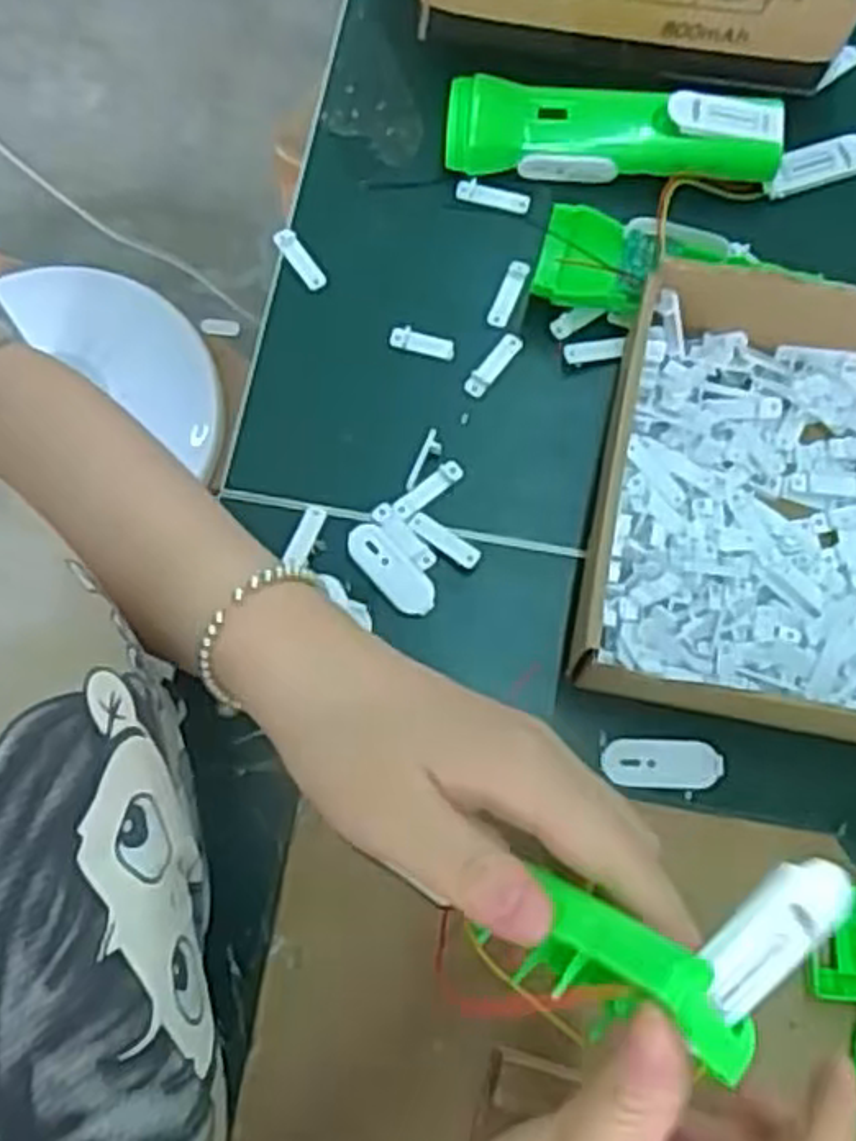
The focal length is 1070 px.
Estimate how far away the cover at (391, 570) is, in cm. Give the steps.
Edges: (353, 528), (430, 612)
Physical size ≈ 5.2 cm
Apparent size = √((430 - 353)² + (612 - 528)²) = 114 px
Depth = focal length × physical size / apparent size = 1070 × 5.2 / 114 = 48.8 cm
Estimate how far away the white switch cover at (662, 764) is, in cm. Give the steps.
Edges: (599, 762), (725, 768)
Physical size ≈ 5.4 cm
Apparent size = √((725 - 599)² + (768 - 762)²) = 126 px
Depth = focal length × physical size / apparent size = 1070 × 5.4 / 126 = 45.9 cm
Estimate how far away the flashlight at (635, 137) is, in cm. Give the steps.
Edges: (443, 124), (784, 148)
Physical size ≈ 17.0 cm
Apparent size = √((784 - 443)² + (148 - 124)²) = 342 px
Depth = focal length × physical size / apparent size = 1070 × 17.0 / 342 = 53.2 cm
